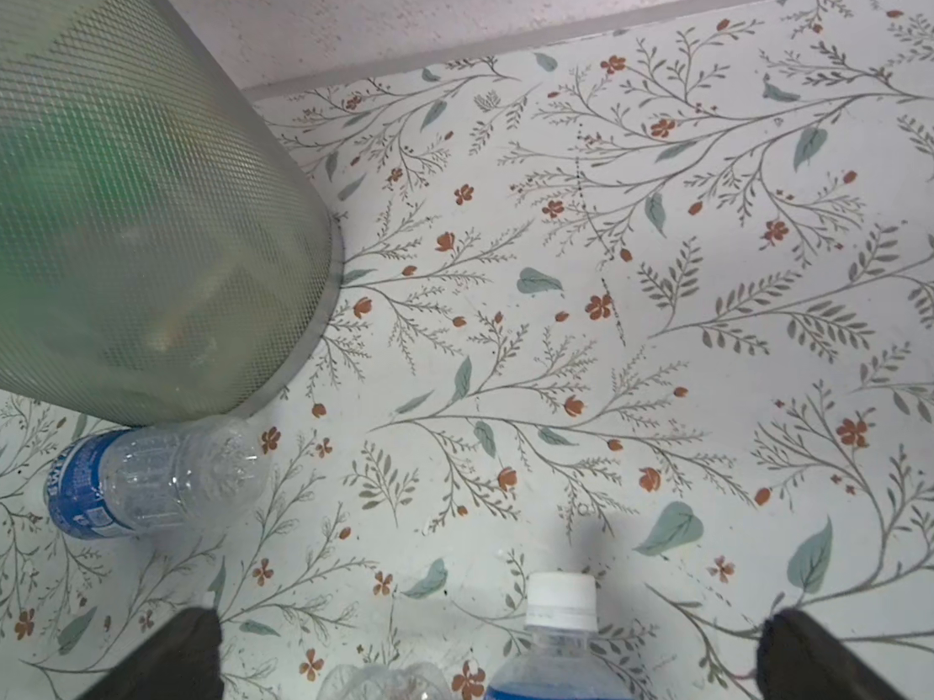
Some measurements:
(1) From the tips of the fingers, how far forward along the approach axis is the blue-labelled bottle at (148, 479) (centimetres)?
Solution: Approx. 19.4 centimetres.
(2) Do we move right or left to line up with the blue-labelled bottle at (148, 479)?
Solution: The answer is left.
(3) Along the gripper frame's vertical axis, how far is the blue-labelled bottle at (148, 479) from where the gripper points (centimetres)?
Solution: Go 13.7 centimetres down.
